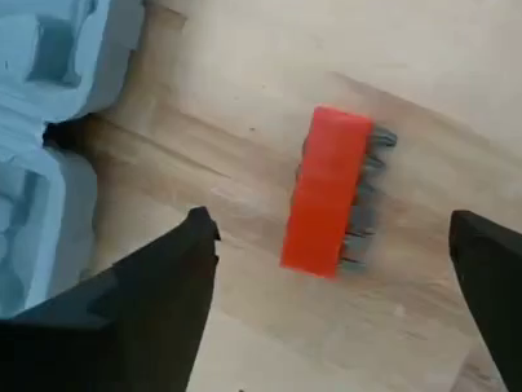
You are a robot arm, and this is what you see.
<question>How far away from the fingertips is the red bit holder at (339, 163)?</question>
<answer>Close to 21 millimeters.</answer>
